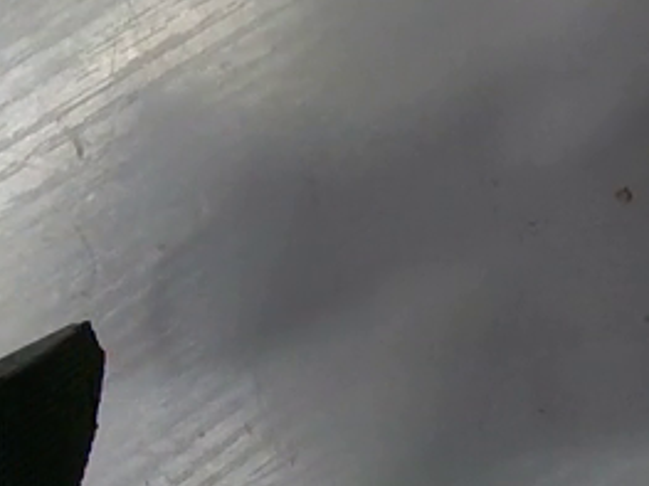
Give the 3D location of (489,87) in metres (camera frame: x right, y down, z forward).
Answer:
(0.027, -0.026, 0.157)

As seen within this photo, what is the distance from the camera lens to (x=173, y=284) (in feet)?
0.550

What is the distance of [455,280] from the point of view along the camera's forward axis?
0.165 m

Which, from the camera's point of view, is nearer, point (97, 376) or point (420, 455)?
point (97, 376)

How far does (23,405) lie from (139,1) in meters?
0.067

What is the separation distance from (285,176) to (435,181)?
2.5 centimetres

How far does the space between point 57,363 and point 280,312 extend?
43 millimetres

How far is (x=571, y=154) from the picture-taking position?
159 mm

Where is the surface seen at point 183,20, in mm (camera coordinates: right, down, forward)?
(-22, -36, 157)

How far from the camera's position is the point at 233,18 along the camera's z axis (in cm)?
15.7

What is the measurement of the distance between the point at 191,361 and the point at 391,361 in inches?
1.37

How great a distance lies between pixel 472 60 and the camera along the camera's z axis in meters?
0.156

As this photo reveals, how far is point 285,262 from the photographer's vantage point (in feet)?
0.545

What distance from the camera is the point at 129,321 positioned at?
0.557 ft

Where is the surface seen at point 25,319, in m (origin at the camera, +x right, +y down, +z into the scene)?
(-0.051, 0.013, 0.170)

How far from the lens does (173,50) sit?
158 mm

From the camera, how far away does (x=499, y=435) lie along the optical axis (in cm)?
17.2

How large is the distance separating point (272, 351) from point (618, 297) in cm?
6.1

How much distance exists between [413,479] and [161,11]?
9.2cm
